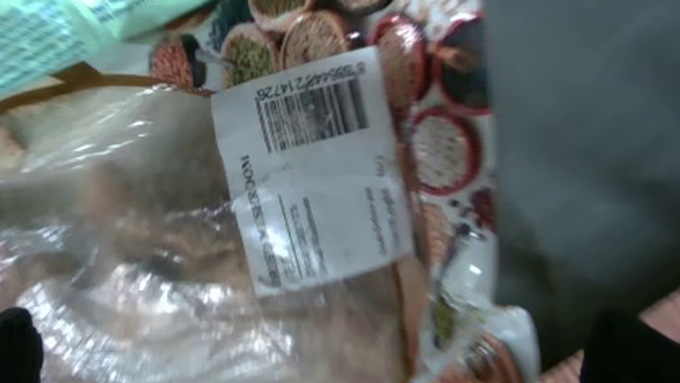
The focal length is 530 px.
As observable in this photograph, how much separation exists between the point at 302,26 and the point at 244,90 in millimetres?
20

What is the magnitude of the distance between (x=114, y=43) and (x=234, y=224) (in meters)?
0.052

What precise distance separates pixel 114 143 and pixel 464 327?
3.93 inches

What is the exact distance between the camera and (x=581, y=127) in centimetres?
15.4

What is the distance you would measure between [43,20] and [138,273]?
0.065 meters

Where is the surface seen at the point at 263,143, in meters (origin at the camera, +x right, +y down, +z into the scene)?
(-0.018, -0.011, 0.123)

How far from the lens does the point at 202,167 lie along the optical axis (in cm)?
12.5

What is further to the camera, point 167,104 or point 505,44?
point 505,44

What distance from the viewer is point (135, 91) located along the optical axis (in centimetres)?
12.2

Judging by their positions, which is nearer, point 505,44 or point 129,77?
point 129,77

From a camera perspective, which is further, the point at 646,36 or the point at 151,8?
the point at 646,36

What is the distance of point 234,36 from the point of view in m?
0.121

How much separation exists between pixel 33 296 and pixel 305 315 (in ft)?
0.230

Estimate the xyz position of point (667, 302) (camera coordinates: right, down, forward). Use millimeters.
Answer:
(87, 29, 154)

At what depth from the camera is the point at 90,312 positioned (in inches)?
5.14

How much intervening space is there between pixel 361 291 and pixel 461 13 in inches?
2.79

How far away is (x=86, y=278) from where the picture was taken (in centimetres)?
12.9

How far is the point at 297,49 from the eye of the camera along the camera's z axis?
12.1 centimetres

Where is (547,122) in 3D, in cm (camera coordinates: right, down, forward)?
(5.7, -2.0, 15.3)

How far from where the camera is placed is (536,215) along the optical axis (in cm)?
16.0

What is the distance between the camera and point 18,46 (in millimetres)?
111
